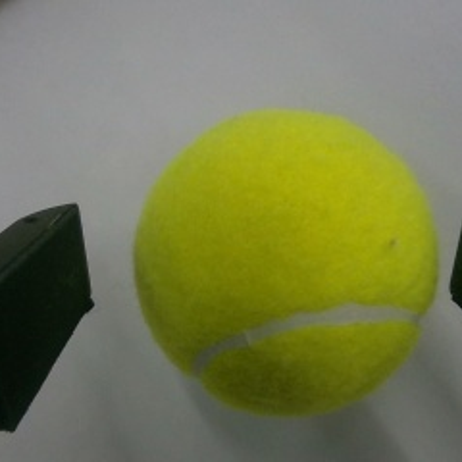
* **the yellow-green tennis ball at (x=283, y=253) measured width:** 2.3 inches
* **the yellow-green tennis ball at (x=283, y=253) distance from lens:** 2.7 inches
